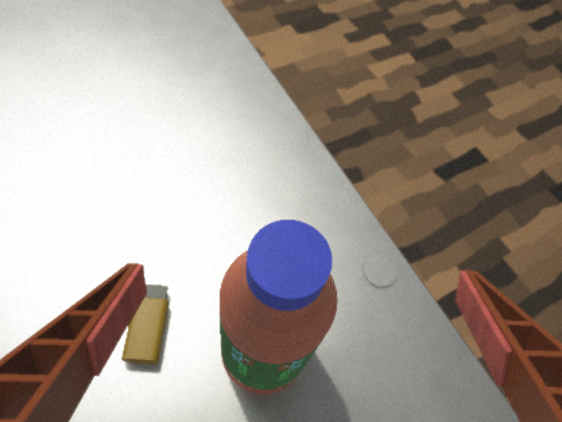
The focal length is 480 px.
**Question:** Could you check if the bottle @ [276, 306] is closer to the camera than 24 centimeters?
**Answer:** yes

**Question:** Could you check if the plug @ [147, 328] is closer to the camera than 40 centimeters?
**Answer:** yes

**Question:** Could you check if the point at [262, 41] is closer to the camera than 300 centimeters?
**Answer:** yes

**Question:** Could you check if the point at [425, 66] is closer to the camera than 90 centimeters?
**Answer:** no

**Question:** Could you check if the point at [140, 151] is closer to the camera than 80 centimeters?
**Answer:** yes

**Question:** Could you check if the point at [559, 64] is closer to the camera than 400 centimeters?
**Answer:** yes

